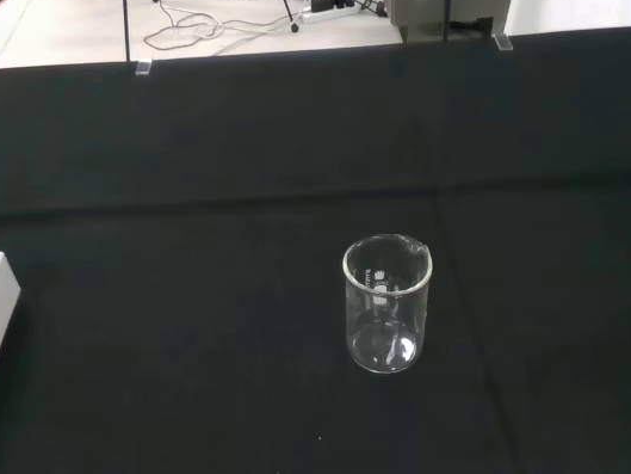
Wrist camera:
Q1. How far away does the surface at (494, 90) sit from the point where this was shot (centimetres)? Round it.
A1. 92 cm

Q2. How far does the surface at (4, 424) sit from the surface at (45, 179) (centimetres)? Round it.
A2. 32 cm

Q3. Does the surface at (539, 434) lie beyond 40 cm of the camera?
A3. Yes

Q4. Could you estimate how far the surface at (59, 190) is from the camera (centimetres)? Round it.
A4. 79 cm

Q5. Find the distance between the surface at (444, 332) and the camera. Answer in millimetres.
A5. 624 mm

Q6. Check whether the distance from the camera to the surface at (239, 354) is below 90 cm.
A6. Yes

